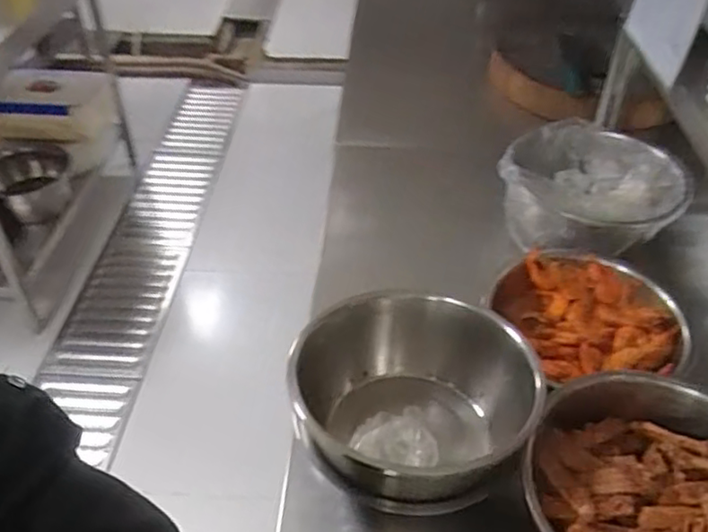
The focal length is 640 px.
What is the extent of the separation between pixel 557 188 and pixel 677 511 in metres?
0.506

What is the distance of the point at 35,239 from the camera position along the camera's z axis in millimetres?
2105

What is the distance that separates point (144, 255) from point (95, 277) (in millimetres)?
189

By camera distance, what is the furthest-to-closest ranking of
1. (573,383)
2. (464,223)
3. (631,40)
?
1. (464,223)
2. (631,40)
3. (573,383)

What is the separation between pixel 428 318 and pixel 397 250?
1.693 feet

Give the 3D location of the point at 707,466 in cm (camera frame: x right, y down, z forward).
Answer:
(35.3, 20.0, 63.6)

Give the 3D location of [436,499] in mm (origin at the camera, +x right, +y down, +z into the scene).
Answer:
(83, 233, 641)

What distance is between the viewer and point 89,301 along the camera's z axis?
6.638ft

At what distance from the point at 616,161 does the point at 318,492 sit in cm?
70.5

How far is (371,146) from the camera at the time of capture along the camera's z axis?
1.287 metres

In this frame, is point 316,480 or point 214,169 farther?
point 214,169

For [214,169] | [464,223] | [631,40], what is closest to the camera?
[631,40]

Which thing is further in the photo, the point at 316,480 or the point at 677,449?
the point at 316,480

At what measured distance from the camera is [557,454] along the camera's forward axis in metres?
0.676

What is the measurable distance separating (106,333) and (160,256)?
0.359 metres

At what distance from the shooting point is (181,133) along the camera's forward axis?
2794 mm

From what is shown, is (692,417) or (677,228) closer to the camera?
(692,417)

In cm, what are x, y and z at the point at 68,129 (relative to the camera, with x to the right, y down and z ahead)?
(-94.0, -45.0, 213.7)

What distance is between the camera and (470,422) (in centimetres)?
73.6

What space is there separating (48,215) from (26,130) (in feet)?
1.068

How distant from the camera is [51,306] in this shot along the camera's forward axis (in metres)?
2.054

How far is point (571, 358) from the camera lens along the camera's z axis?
83.2cm

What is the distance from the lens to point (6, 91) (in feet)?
7.017
